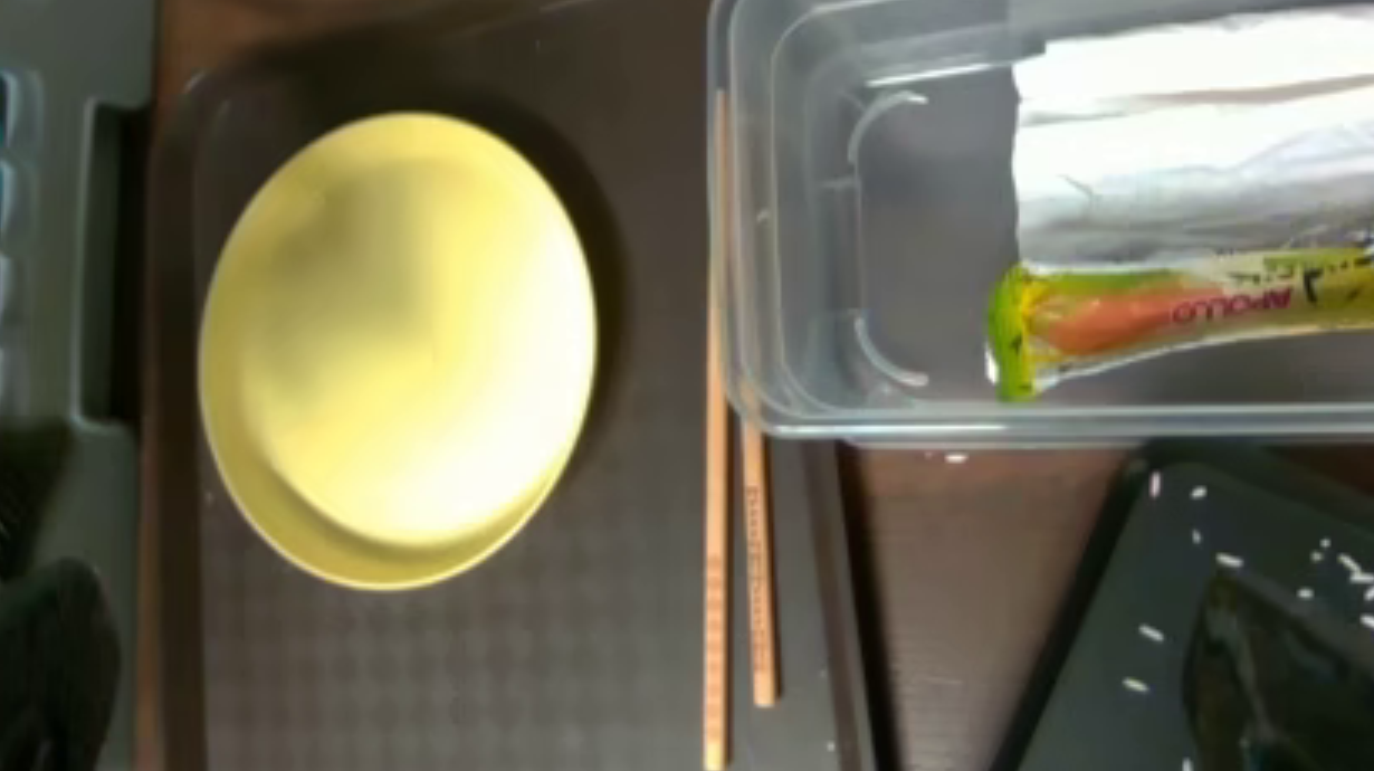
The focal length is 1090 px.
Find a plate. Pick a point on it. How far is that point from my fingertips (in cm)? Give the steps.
Where the fingertips would meet: pixel (634, 662), depth ≈ 9.5 cm
Plate: pixel (397, 323), depth ≈ 44.7 cm
Ahead = object depth - fingertip depth = 44.7 - 9.5 = 35.2 cm
Right of the fingertips ≈ -9.8 cm
Down from the fingertips ≈ -1.0 cm
Distance = sqrt(ahead^2 + right^2 + down^2) = sqrt(35.2^2 + (-9.8)^2 + (-1.0)^2) = 36.6 cm
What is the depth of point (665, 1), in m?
0.420
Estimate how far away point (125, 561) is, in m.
0.480
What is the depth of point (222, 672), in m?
0.457
